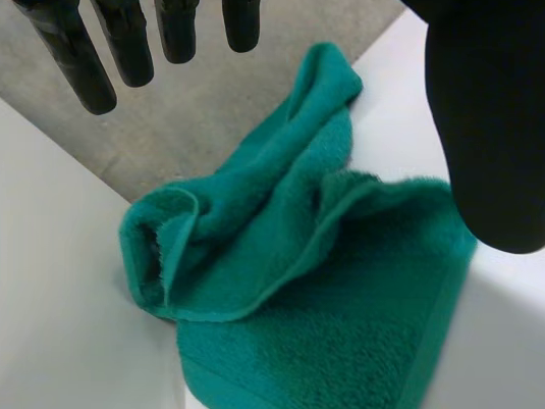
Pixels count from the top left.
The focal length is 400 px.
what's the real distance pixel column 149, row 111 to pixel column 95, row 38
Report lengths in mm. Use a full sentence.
From pixel column 149, row 111 to pixel column 95, row 38 it is 100 mm.

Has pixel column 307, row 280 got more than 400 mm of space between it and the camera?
no

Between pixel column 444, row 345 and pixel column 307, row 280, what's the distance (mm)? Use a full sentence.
The 3D distance between pixel column 444, row 345 and pixel column 307, row 280 comes to 80 mm.

